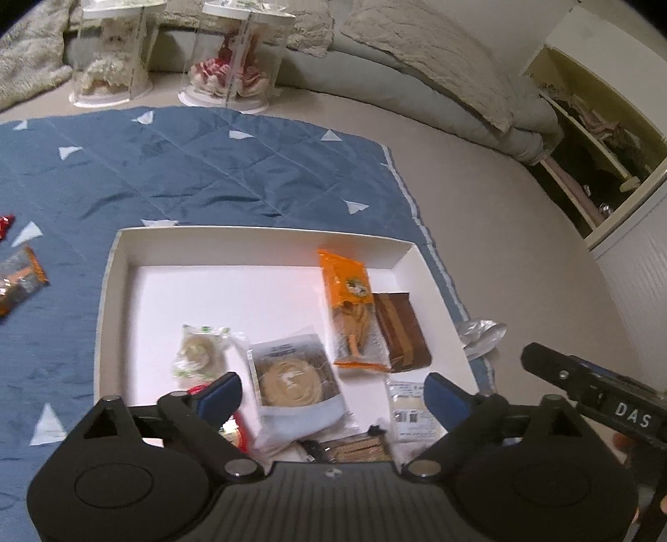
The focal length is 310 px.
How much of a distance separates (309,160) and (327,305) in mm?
265

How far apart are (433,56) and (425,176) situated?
493mm

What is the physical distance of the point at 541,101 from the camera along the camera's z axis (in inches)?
35.59

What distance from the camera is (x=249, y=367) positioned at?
0.25 meters

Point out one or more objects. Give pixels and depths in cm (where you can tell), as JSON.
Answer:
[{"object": "brown wrapped bar", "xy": [400, 329], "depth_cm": 32.9}, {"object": "white box", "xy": [109, 292], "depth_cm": 20.2}, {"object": "green-printed sweet", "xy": [198, 350], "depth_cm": 23.0}, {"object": "orange snack pack", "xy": [350, 309], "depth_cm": 30.3}, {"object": "blue quilt", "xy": [209, 175], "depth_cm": 35.4}, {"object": "clear-wrapped round cake", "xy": [292, 375]}]

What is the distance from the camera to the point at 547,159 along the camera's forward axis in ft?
3.45

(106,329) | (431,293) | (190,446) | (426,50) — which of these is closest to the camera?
(190,446)

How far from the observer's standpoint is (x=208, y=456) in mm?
64

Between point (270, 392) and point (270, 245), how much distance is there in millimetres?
149

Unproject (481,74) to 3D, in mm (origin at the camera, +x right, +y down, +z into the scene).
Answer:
(515, -797, 767)

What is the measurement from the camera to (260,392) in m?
0.22

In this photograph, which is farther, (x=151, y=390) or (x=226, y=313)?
(x=226, y=313)

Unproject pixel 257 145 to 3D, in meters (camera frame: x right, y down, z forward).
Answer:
(-0.114, -0.242, 0.420)

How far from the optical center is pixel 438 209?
562 millimetres

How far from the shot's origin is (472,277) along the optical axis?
0.49 meters

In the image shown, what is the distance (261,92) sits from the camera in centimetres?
51.2

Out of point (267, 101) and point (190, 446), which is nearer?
point (190, 446)

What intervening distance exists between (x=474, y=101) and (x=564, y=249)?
1.877ft
